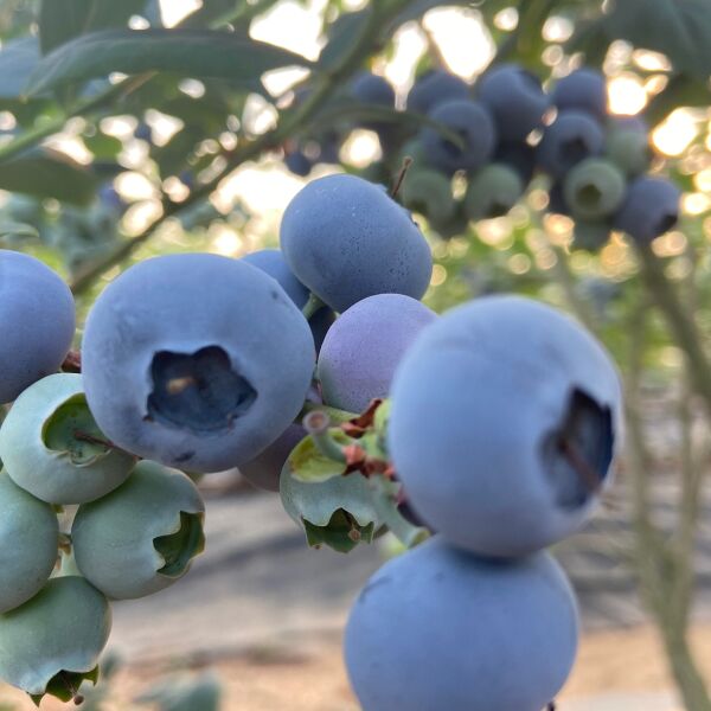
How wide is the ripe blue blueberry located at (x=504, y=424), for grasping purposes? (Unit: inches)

0.6

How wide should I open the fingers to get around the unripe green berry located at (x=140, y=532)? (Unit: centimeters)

1.3

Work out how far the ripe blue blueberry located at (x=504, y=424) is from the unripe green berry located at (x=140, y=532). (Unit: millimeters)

43

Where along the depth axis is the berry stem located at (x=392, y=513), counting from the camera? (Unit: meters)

0.101

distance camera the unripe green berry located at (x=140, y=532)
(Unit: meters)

0.119

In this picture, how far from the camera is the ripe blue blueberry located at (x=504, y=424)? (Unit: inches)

3.6

